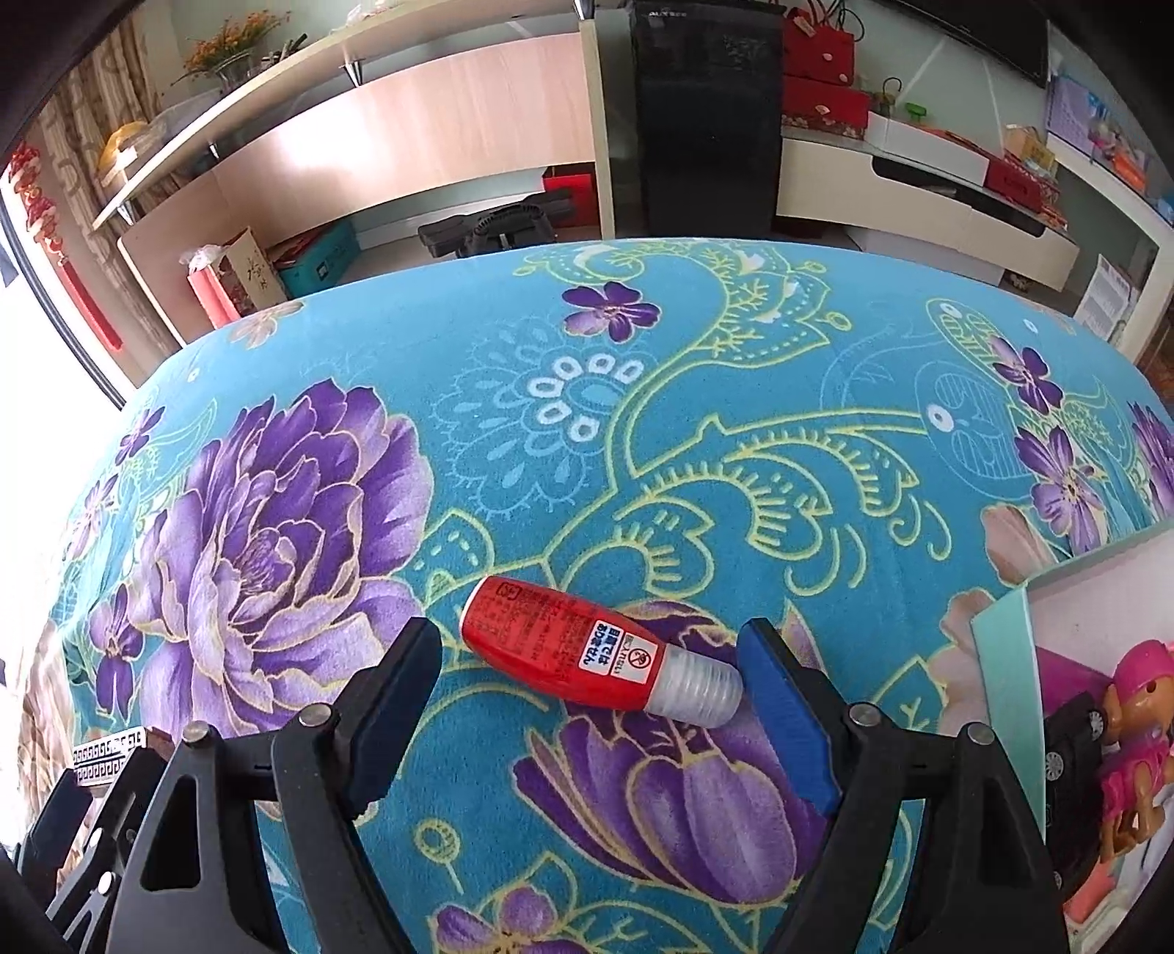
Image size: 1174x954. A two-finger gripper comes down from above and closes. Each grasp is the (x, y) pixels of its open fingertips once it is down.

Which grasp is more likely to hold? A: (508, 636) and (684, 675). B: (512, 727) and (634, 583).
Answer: B

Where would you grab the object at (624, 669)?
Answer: [[563, 743], [621, 575]]

